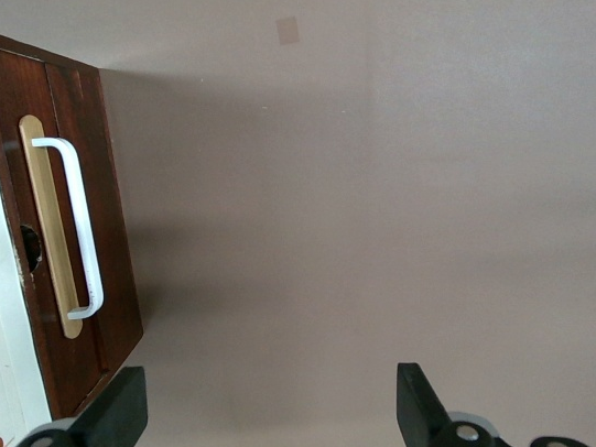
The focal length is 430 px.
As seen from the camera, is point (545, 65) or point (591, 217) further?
point (591, 217)

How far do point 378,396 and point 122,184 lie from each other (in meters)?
0.45

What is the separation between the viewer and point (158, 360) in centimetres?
59.4

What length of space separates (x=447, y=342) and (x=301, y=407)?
0.738 feet

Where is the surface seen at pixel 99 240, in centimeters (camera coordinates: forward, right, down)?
(47.8, -22.2, 1.9)

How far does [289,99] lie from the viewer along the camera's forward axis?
20.33 inches

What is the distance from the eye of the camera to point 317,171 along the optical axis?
536 millimetres

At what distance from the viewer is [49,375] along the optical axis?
1.218ft

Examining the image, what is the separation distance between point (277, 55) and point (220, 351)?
395 millimetres

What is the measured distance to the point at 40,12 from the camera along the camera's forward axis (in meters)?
0.49

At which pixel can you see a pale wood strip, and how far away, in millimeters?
(46,235), 379 millimeters

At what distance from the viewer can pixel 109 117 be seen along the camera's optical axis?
0.52 meters

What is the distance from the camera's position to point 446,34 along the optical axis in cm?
49.9

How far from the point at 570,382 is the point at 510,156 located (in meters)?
0.34

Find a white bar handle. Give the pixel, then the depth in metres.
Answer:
(80, 224), 0.388 metres

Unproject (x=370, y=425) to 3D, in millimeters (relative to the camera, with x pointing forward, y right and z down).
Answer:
(616, 104, 290)

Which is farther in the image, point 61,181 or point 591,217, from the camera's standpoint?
point 591,217

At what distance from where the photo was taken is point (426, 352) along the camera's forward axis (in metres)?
0.59
